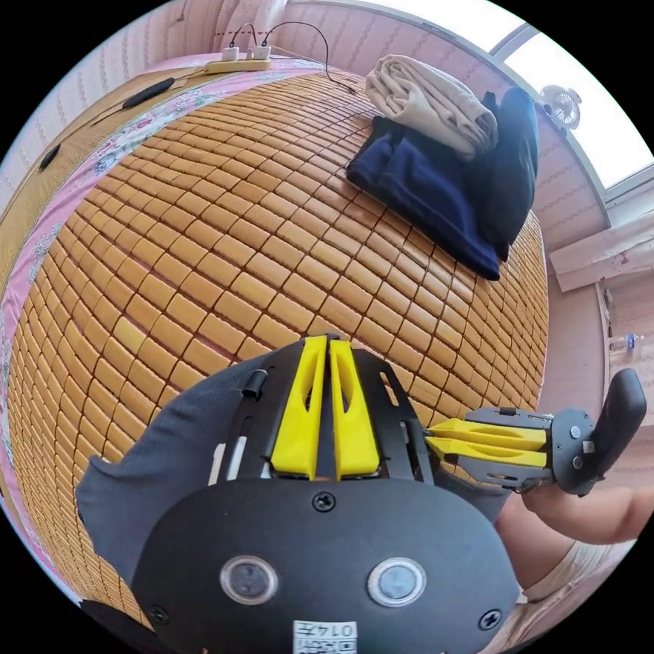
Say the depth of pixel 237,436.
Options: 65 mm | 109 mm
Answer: 65 mm
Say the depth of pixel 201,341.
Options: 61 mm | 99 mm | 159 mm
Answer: 159 mm
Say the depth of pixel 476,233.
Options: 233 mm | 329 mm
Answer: 233 mm
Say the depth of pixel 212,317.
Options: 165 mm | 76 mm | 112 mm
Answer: 165 mm
